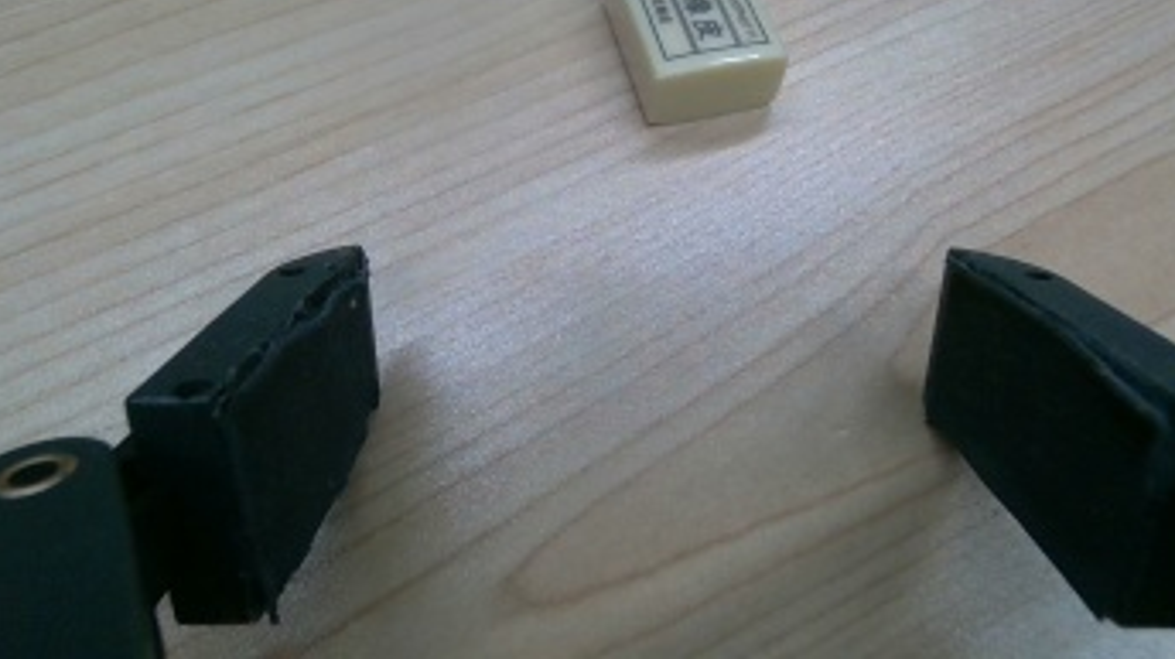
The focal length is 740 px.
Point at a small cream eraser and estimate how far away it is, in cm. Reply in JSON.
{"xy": [705, 52], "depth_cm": 11.8}
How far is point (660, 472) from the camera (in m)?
0.099
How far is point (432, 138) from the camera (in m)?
0.125
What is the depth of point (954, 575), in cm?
9.3
